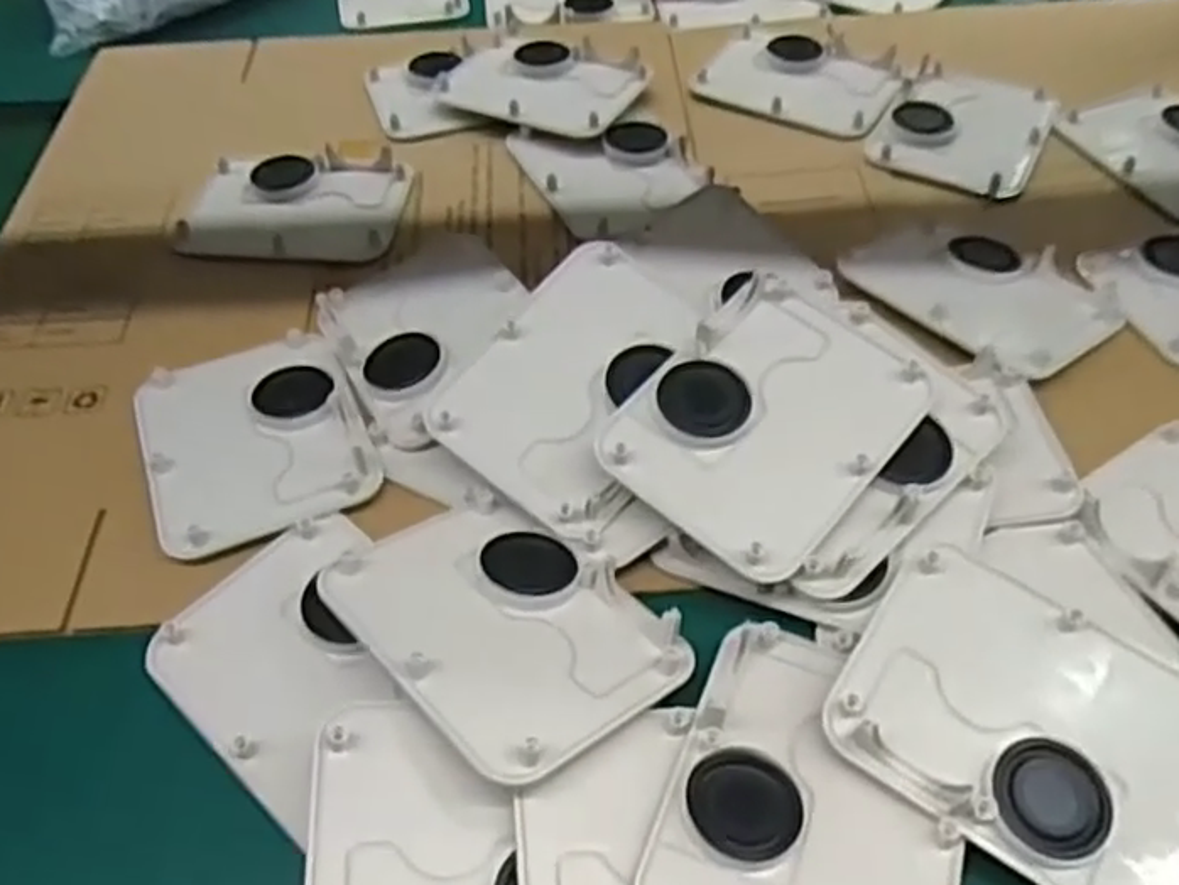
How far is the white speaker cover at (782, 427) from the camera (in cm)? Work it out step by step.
Edge pixels: (850, 312), (674, 527)
Actual span ≈ 11.6 cm
Apparent span = √((850 − 674)² + (527 − 312)²) = 278 px
Focal length ≈ 1010 px
Distance from the camera = focal length × actual span / apparent span = 1010 × 11.6 / 278 = 42.1 cm
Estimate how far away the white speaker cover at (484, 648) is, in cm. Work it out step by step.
Edge pixels: (418, 524), (608, 735)
Actual span ≈ 10.9 cm
Apparent span = √((608 − 418)² + (735 − 524)²) = 284 px
Distance from the camera = focal length × actual span / apparent span = 1010 × 10.9 / 284 = 38.8 cm
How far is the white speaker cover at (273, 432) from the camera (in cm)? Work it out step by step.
Edge pixels: (145, 476), (357, 402)
Actual span ≈ 10.6 cm
Apparent span = √((357 − 145)² + (476 − 402)²) = 225 px
Distance from the camera = focal length × actual span / apparent span = 1010 × 10.6 / 225 = 47.6 cm
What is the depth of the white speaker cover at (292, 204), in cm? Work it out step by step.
Edge pixels: (193, 198), (406, 207)
Actual span ≈ 12.8 cm
Apparent span = √((406 − 193)² + (207 − 198)²) = 213 px
Distance from the camera = focal length × actual span / apparent span = 1010 × 12.8 / 213 = 60.7 cm
